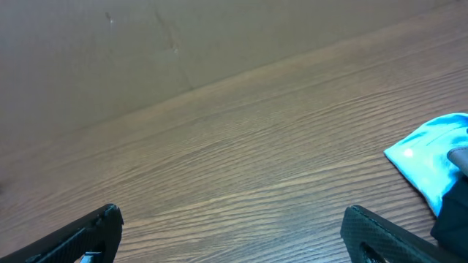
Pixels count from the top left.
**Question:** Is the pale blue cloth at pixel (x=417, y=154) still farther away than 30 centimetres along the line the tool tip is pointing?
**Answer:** no

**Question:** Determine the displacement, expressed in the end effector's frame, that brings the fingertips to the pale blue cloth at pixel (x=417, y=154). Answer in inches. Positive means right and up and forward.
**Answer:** (8.0, -2.3, 6.0)

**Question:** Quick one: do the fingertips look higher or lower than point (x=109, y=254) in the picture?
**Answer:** higher

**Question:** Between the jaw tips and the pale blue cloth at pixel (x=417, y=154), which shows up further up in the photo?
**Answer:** the pale blue cloth at pixel (x=417, y=154)

